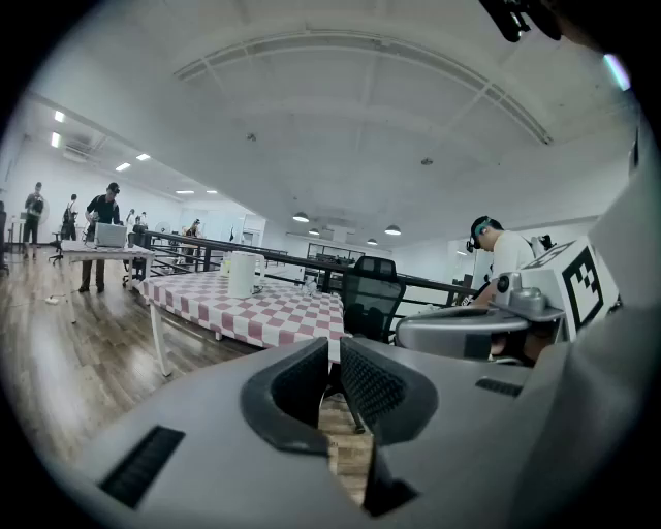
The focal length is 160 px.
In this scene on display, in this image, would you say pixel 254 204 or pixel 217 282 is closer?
pixel 217 282

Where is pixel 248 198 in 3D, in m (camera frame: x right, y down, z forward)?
(-2.406, -1.852, 4.017)

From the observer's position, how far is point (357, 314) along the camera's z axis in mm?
1233

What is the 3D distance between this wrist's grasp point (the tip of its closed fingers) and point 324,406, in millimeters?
1293

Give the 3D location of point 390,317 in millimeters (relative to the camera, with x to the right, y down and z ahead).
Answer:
(463, 430, 1138)

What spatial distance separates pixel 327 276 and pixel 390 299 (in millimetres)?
607

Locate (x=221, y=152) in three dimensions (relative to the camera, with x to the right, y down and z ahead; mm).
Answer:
(-2227, -2239, 2372)

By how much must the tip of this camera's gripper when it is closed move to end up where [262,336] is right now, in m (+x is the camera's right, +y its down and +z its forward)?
(-0.288, 0.246, 0.461)

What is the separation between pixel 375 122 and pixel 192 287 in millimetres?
3226

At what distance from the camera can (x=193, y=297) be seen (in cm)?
62.5

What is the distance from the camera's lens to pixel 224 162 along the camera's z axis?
8.528 feet

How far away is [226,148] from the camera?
240.7 centimetres

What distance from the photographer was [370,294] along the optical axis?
1225mm

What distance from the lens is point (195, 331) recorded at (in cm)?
138.6

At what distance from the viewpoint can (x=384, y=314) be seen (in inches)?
45.70

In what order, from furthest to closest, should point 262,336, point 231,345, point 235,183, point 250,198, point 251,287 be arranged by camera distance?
point 250,198 > point 235,183 > point 231,345 > point 251,287 > point 262,336

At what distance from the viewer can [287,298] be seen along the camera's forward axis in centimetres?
100.3

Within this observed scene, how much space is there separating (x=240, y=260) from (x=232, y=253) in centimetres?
7.1

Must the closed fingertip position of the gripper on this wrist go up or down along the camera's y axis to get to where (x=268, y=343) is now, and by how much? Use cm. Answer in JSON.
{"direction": "down", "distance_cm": 27.8}

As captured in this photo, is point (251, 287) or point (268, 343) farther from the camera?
point (251, 287)

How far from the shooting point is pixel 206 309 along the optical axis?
1.902 ft

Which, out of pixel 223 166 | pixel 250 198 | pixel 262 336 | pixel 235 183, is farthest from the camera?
pixel 250 198

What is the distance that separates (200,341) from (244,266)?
130.9 centimetres

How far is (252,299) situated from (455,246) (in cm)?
529.6

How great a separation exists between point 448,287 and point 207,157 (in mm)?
4343

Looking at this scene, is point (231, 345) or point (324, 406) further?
point (231, 345)
